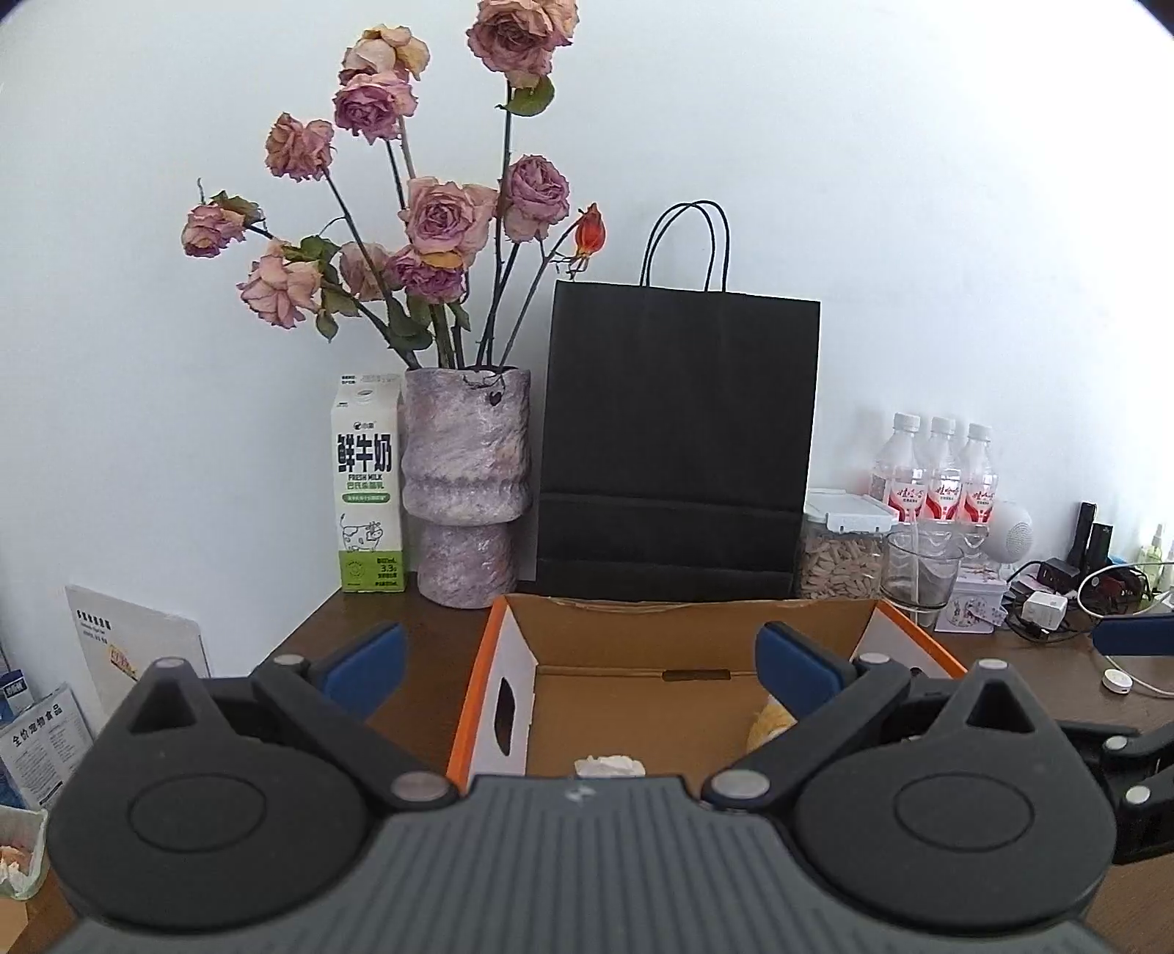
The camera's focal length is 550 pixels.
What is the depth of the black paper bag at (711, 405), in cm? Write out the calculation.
Physical span ≈ 25.2 cm
Endpoints: (547, 394), (813, 412)
Span in the image = √((813 - 547)² + (412 - 394)²) = 267 px
Depth = focal length × physical span / span in the image = 550 × 25.2 / 267 = 51.9 cm
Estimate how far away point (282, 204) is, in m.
0.572
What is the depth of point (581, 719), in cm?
38.3
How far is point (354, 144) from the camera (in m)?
0.550
